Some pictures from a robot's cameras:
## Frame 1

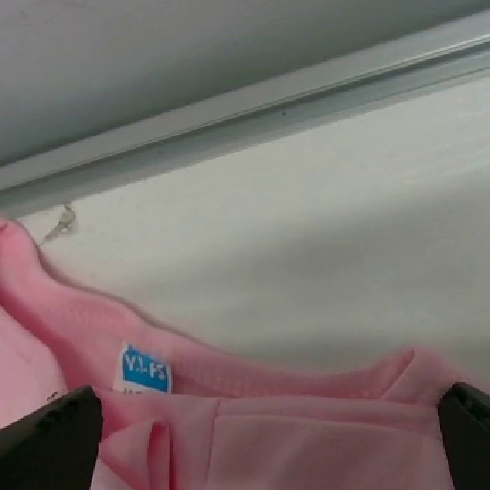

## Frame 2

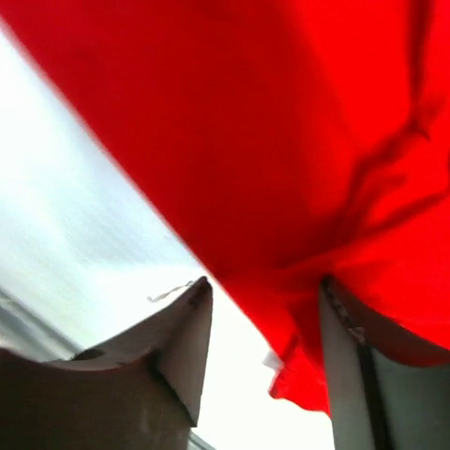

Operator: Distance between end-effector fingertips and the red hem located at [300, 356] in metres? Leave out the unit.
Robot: 0.046
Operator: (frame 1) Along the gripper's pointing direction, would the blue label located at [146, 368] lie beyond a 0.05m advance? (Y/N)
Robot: N
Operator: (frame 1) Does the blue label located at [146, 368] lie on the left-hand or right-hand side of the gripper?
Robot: left
